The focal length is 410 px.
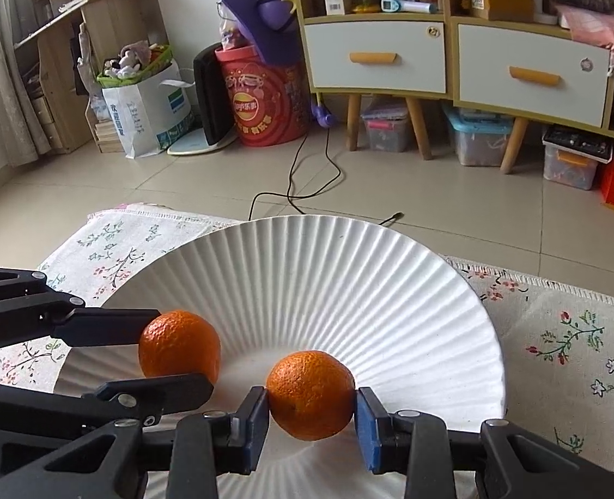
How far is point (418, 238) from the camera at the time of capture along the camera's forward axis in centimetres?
83.0

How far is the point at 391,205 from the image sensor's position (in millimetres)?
938

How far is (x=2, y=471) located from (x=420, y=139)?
110.9cm

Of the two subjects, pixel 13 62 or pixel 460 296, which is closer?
pixel 460 296

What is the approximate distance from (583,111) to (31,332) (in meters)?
1.031

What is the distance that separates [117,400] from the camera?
12.5 cm

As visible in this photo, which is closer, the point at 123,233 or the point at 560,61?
the point at 123,233

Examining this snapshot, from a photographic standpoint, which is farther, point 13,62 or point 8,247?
point 13,62

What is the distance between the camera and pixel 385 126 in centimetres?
108.4

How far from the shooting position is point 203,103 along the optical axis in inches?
47.62

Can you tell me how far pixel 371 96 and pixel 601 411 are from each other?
3.481 ft

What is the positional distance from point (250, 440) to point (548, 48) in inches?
37.88

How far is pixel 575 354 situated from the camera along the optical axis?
181mm

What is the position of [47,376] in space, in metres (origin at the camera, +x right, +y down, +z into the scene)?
(-0.182, 0.082, 0.232)

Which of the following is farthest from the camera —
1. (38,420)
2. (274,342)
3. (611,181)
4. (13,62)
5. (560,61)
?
(13,62)

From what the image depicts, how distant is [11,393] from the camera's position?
0.329 feet

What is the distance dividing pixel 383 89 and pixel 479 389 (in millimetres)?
967

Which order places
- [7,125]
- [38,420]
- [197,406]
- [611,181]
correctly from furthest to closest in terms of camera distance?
[7,125], [611,181], [197,406], [38,420]

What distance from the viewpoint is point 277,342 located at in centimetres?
21.4

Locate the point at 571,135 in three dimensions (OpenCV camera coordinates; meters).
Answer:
(0.643, -0.302, 0.820)

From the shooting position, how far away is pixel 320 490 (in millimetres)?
137

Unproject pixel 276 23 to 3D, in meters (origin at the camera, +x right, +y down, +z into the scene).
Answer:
(-0.087, -0.652, 1.033)

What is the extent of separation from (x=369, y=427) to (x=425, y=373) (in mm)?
71
